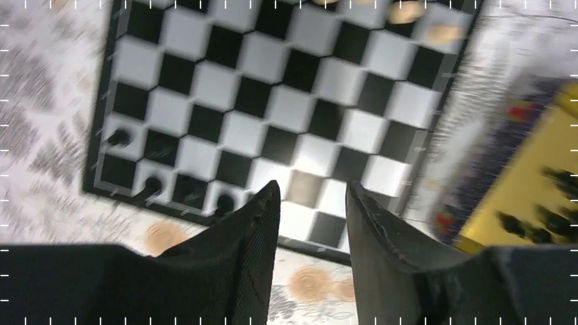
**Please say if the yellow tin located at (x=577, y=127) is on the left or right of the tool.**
right

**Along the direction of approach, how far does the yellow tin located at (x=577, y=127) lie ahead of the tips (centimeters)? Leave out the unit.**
12.6

